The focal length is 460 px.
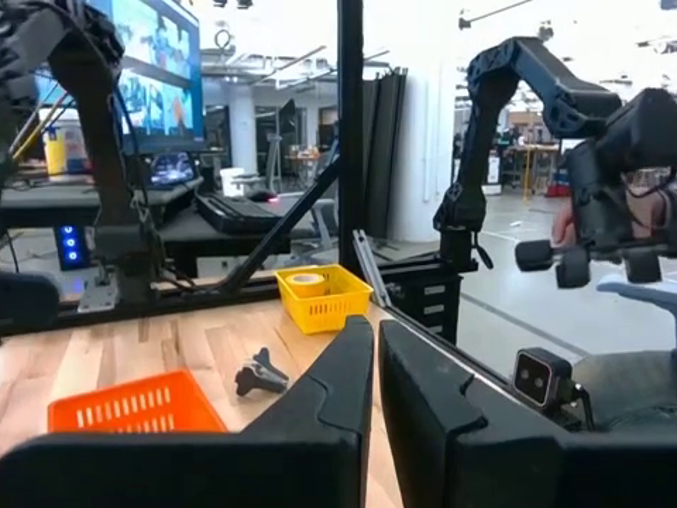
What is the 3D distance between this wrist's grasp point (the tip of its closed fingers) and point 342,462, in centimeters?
7.3

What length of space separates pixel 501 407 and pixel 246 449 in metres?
0.043

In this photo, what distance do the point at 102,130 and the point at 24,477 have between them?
62.3 cm

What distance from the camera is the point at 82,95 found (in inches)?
21.41

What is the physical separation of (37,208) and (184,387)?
0.651 m

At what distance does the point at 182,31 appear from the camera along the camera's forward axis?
1.104 m

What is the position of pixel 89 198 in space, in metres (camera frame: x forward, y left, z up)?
(0.869, 0.480, 0.107)

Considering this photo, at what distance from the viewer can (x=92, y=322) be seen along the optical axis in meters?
0.667

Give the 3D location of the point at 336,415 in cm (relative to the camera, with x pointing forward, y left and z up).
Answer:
(6.2, 0.0, -2.2)

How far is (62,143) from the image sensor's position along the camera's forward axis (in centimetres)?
116.0

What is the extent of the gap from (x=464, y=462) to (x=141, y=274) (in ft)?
2.298

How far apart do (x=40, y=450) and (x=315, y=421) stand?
0.033m

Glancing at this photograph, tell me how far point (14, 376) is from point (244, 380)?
288mm

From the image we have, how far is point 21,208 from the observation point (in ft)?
2.753

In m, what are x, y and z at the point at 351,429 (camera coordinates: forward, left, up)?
(0.059, -0.002, -0.023)

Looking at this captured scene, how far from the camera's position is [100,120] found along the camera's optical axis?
56.3cm

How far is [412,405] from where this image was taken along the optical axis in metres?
0.076

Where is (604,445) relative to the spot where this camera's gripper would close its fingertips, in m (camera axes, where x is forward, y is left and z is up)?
(-0.074, -0.012, 0.005)

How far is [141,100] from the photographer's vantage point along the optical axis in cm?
91.3

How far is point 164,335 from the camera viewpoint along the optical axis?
636 millimetres
